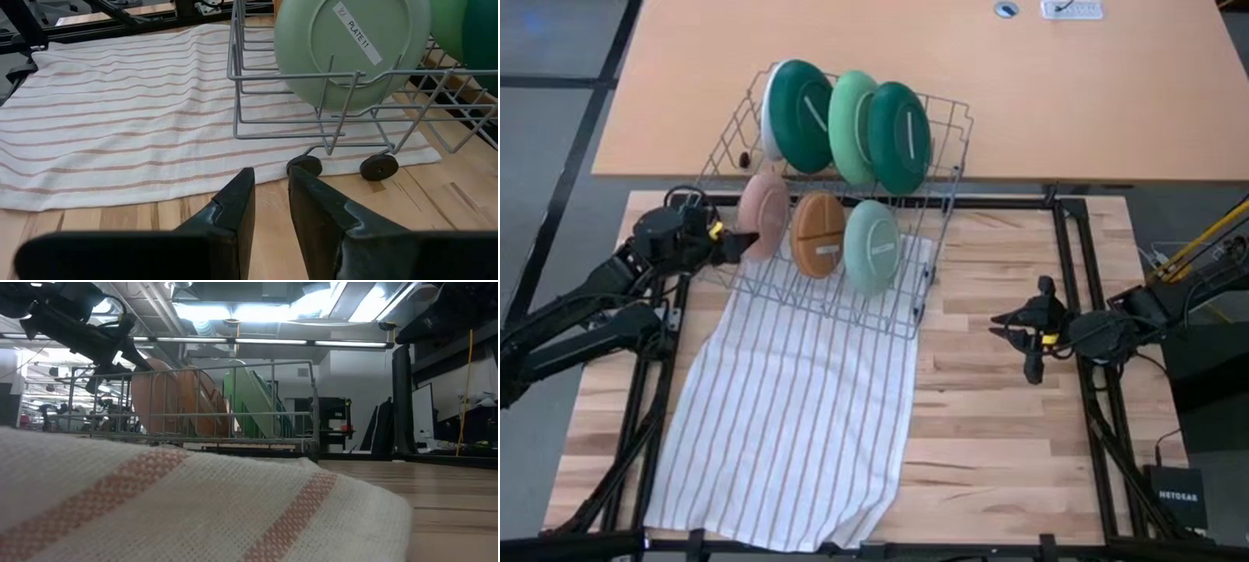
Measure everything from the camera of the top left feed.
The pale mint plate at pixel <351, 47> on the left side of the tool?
no

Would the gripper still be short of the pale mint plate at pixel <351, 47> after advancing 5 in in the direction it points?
yes

